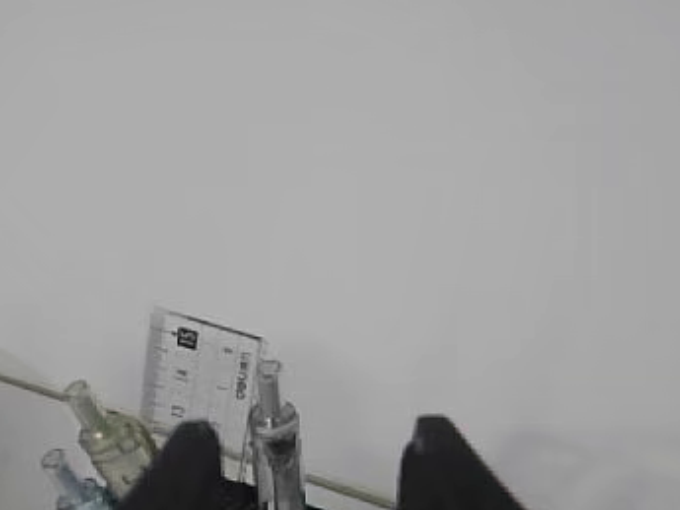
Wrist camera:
Less than 110 centimetres between the lens and the spot at (393, 241)? Reply YES or NO.
Answer: YES
the spot at (365, 40) further from lens than the spot at (269, 237)
Reply YES or NO.
Answer: YES
What's the distance to the spot at (166, 93) from the camera position? In centimetres, please. Digits only.
Answer: 52
is the camera less than 60 centimetres away from the spot at (485, 329)
Reply YES or NO.
Answer: YES
Distance from the spot at (393, 241) to the spot at (462, 359)? In centimetres, please. Digits only.
Answer: 7
What's the depth to the spot at (462, 359)? In centimetres, please. Digits only.
Answer: 40
dist the spot at (269, 237) to the spot at (365, 40)? In centimetres, please. Digits only.
Answer: 16
